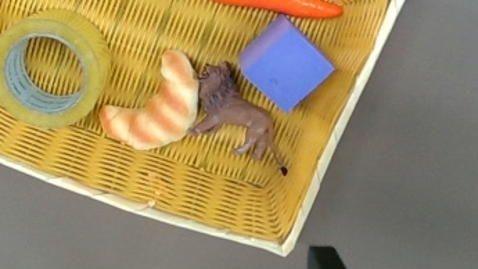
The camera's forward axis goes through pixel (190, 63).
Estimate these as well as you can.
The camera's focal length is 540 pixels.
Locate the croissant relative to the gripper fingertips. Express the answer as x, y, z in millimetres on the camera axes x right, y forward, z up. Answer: (-23, 379, -2)
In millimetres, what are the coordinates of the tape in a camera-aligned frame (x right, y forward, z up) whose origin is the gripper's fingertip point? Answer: (-139, 372, 14)
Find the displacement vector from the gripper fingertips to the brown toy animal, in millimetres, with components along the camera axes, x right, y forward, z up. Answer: (43, 375, 21)
